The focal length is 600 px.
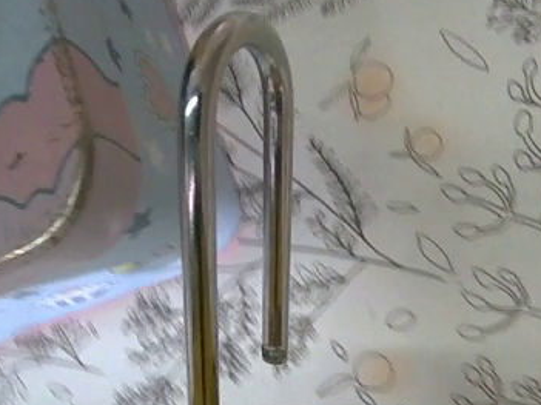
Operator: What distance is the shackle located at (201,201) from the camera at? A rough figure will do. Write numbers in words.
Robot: seventy-six millimetres
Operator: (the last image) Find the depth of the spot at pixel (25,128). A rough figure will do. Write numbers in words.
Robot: eighty-eight millimetres
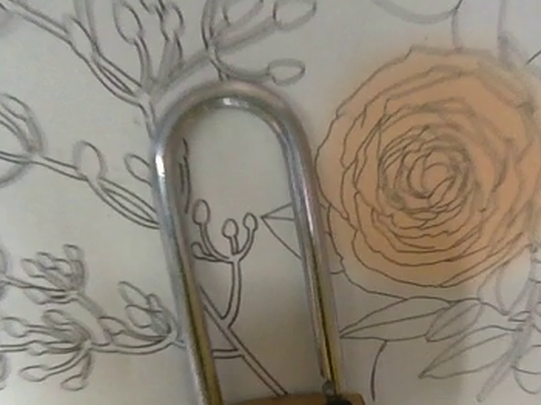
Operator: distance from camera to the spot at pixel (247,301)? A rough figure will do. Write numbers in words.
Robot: one hundred millimetres
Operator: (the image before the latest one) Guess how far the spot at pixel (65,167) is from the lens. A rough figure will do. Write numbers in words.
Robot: eighty-six millimetres
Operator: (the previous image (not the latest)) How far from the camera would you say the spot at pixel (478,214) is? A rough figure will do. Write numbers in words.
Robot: one hundred thirty-seven millimetres
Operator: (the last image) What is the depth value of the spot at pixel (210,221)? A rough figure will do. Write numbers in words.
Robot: ninety-six millimetres
